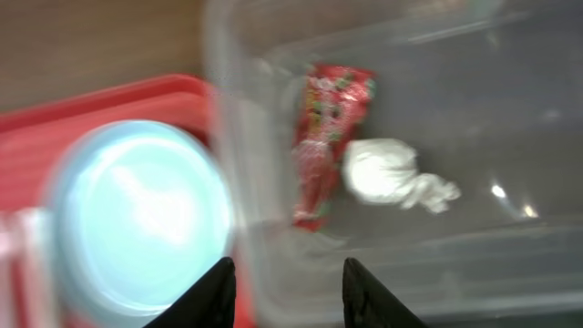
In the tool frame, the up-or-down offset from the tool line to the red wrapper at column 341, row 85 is 3.0cm up.
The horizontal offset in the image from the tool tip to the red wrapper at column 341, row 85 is 4.0cm to the right.
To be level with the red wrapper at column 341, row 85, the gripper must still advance 16.6cm.
